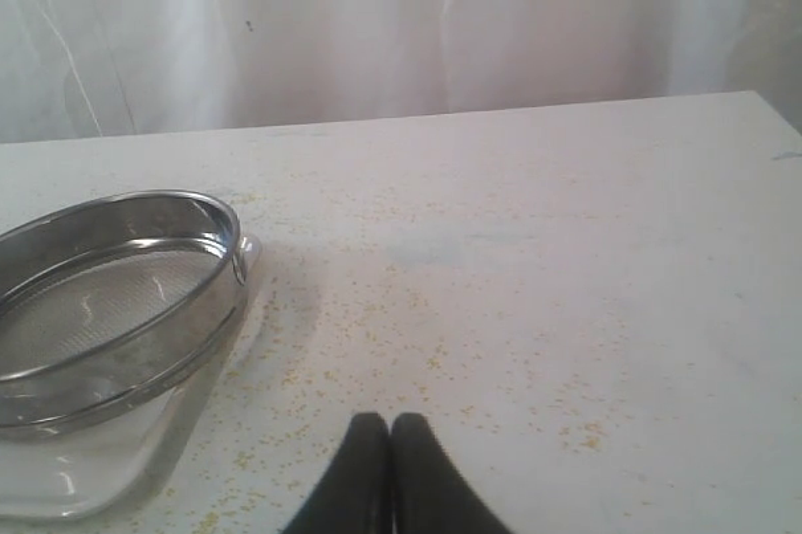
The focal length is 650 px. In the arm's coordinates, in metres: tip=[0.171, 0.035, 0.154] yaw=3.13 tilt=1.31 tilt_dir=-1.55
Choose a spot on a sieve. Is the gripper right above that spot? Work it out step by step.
Sieve: at (100, 304)
Spot straight below the gripper: below the image
Offset right in the image ≈ -0.212 m
Offset up in the image ≈ 0.299 m
Image right, in the arm's axes = (cos(yaw), sin(yaw)) = (cos(3.13), sin(3.13)) = (-1.000, 0.012)
Image up, in the arm's axes = (-sin(yaw), cos(yaw)) = (-0.012, -1.000)
Move = offset right * image right + offset up * image up = -0.212 * (-1.000, 0.012) + 0.299 * (-0.012, -1.000) = (0.208, -0.302) m
Target = tip + move = (0.171, 0.035) + (0.208, -0.302) = (0.379, -0.267) m
Distance to move = sqrt(0.208^2 + (-0.302)^2) = 0.367 m
Lined up (within 0.02 m)? 0.367 >= 0.02, so no
